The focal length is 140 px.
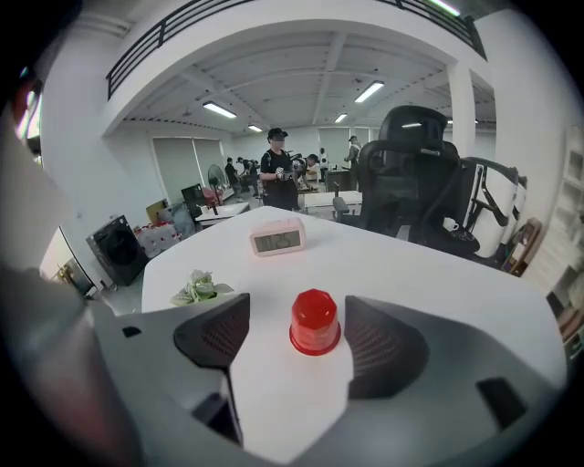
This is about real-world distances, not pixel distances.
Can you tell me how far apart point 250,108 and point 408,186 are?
13.660 ft

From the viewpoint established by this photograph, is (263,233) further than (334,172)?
No

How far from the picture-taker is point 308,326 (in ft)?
0.40

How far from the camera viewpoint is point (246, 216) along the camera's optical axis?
0.60 metres

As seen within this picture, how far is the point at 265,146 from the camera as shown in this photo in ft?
15.86

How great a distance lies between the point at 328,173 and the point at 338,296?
4088 millimetres

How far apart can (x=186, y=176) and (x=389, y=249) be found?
473.7cm

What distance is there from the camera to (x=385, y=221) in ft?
2.10

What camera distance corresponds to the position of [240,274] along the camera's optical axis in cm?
29.3

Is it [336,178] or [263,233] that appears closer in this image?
[263,233]

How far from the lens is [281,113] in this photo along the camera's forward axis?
3563mm

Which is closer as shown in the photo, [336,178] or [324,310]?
[324,310]

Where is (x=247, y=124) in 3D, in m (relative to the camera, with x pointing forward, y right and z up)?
(4.055, -1.784, 3.790)

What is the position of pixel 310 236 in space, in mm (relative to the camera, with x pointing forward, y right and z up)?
(402, 40, -21)

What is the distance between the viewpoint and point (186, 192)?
287.7 cm

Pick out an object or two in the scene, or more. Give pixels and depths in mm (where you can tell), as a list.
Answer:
- red cup (315,322): 122 mm
- office chair (429,173)

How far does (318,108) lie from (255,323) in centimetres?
484.6

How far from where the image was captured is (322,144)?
4725 millimetres
